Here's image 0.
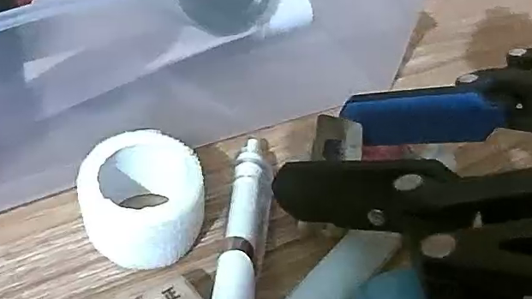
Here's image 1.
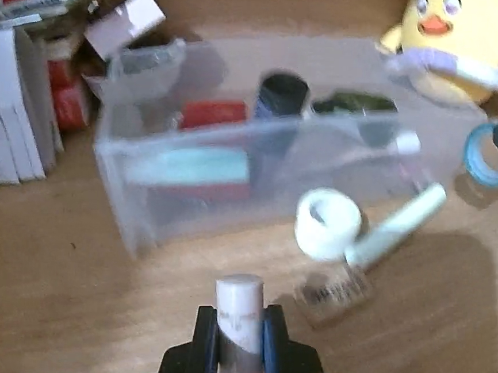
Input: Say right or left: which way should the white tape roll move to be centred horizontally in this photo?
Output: left
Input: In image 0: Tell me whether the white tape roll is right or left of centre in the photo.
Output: left
